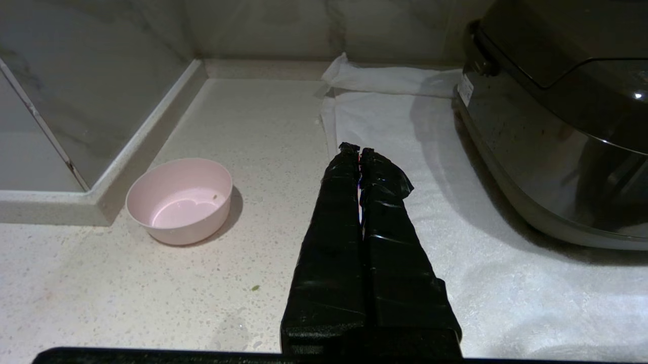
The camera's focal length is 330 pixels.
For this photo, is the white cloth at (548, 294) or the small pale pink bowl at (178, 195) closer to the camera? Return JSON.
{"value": "white cloth"}
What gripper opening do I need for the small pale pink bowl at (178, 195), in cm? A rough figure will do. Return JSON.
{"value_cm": 12}
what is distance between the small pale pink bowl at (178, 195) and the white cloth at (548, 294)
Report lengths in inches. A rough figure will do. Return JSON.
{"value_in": 17}
